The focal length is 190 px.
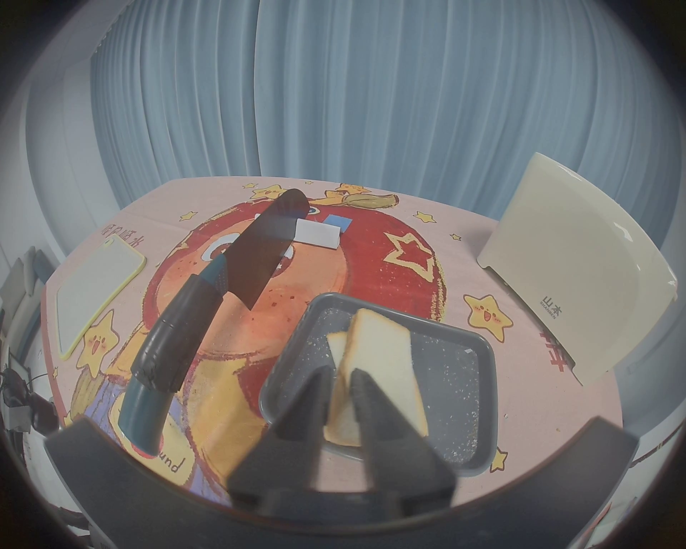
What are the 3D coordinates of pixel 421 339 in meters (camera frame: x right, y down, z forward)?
(0.063, 0.052, 0.138)

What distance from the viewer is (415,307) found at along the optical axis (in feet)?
0.544

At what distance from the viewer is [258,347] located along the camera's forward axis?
0.130 m

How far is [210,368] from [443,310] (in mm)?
206

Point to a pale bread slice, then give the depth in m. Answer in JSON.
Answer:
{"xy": [382, 357], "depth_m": 0.103}

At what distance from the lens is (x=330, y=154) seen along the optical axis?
0.801 metres

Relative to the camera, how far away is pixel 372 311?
4.94 inches

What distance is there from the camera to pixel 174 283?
0.539 ft

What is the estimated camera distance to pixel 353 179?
850 millimetres

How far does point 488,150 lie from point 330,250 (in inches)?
35.27

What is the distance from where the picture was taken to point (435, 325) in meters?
0.138

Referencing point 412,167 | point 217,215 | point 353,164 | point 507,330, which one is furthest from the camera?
point 353,164

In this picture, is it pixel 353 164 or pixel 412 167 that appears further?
pixel 353 164

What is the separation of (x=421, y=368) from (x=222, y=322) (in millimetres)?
165

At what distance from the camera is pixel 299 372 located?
11.5 centimetres

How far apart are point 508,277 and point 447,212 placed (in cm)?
20.3

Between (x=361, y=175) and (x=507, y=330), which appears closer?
(x=507, y=330)

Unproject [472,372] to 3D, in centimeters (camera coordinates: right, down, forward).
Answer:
(10.1, 7.6, 11.6)
